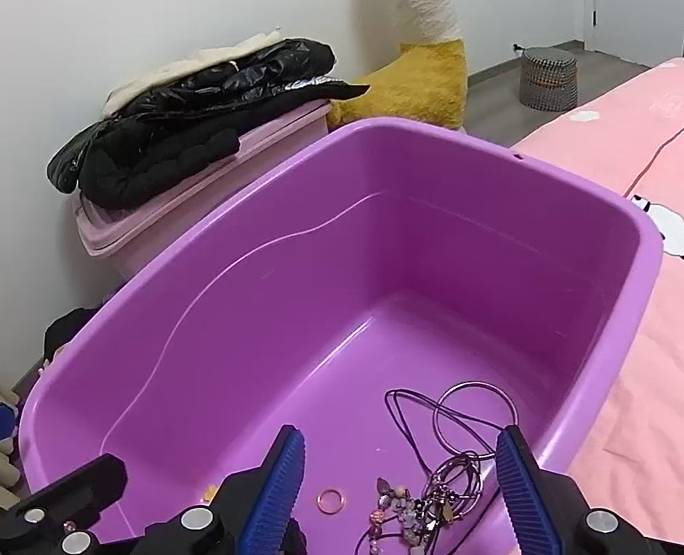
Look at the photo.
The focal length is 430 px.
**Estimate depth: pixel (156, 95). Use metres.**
about 0.879 m

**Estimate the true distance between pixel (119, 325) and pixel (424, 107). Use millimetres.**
about 1303 mm

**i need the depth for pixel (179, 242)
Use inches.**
about 10.6 in

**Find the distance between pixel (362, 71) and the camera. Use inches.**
about 62.5 in

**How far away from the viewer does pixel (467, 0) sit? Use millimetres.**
about 1698 mm

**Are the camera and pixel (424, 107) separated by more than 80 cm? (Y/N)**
Y

